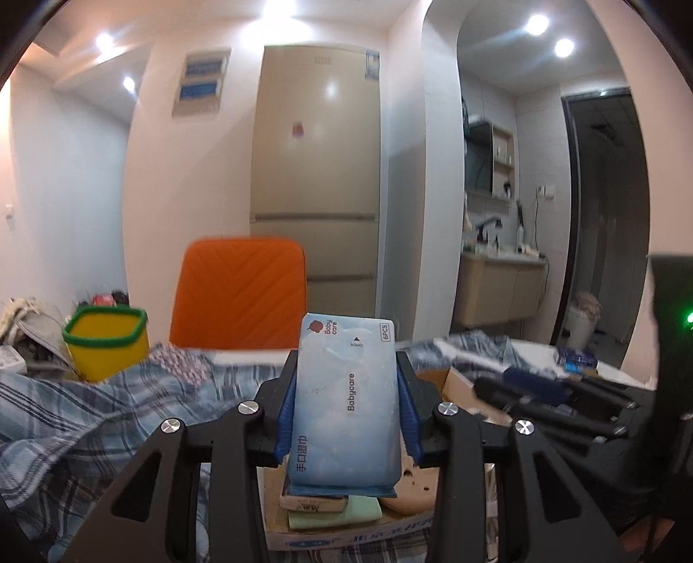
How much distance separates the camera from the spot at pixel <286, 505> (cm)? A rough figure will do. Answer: about 14 cm
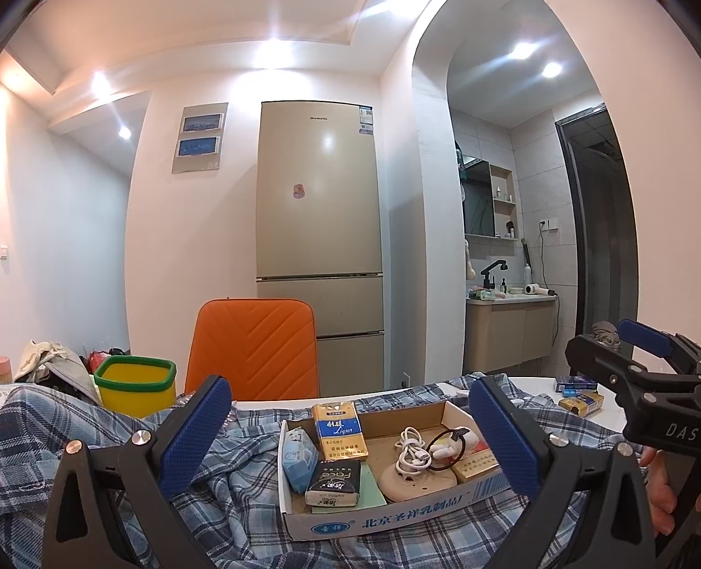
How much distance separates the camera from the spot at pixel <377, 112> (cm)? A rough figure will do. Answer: about 171 cm
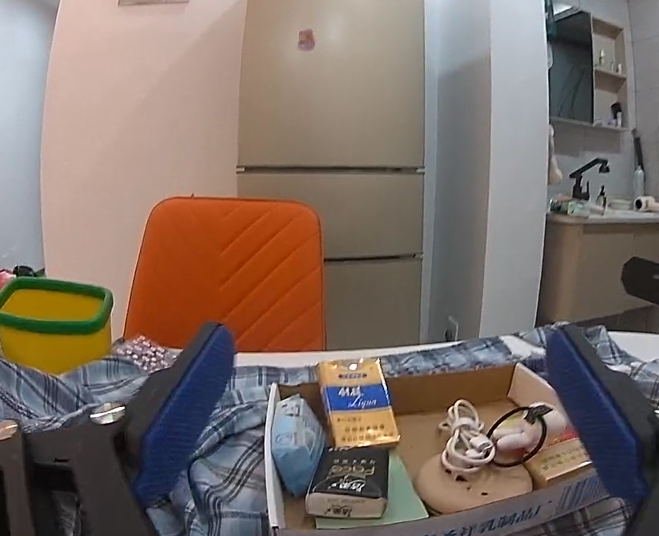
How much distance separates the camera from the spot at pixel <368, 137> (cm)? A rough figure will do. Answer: about 109 cm
